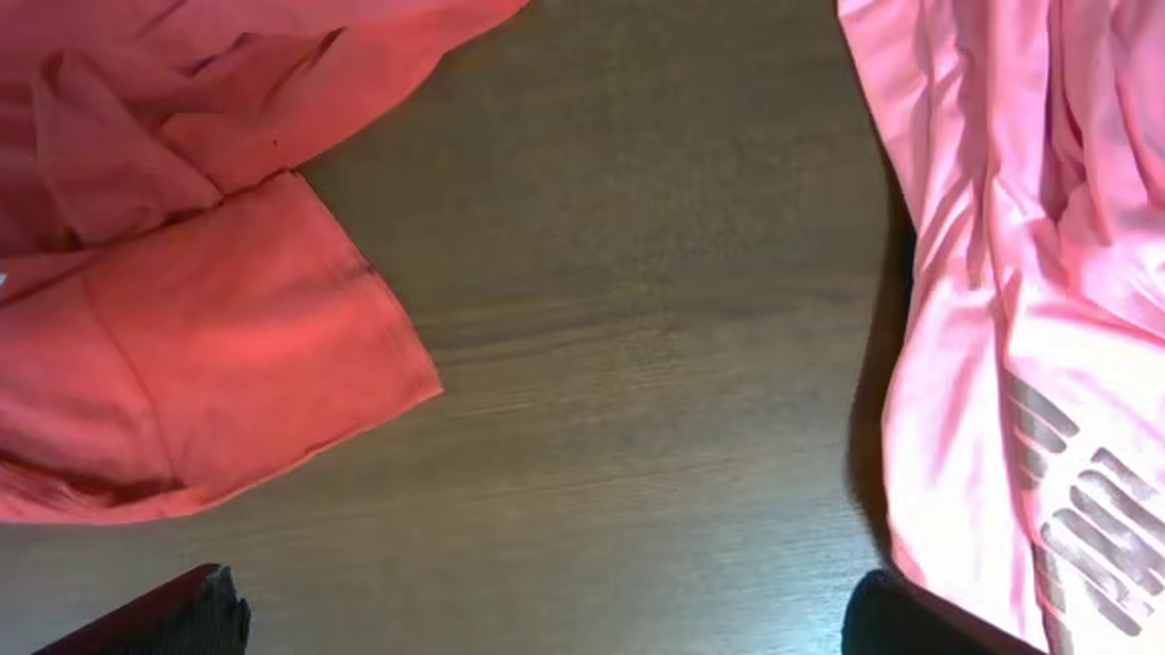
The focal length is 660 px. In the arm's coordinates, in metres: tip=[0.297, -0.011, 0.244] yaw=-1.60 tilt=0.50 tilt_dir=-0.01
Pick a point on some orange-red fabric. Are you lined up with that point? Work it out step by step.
Orange-red fabric: at (158, 340)
Going straight down, the gripper lands at: (550, 460)
Error right in the picture ≈ -0.208 m
Error up in the picture ≈ 0.062 m
Picture right, in the arm's axes = (cos(yaw), sin(yaw)) = (cos(-1.60), sin(-1.60)) = (-0.029, -1.000)
Picture up, in the arm's axes = (-sin(yaw), cos(yaw)) = (1.000, -0.029)
Move = error right * picture right + error up * picture up = -0.208 * (-0.029, -1.000) + 0.062 * (1.000, -0.029) = (0.068, 0.206) m
Goal = tip + move = (0.297, -0.011) + (0.068, 0.206) = (0.365, 0.195) m
Length of the move = sqrt(0.068^2 + 0.206^2) = 0.217 m
Lined up (within 0.02 m)? 0.217 >= 0.02, so no
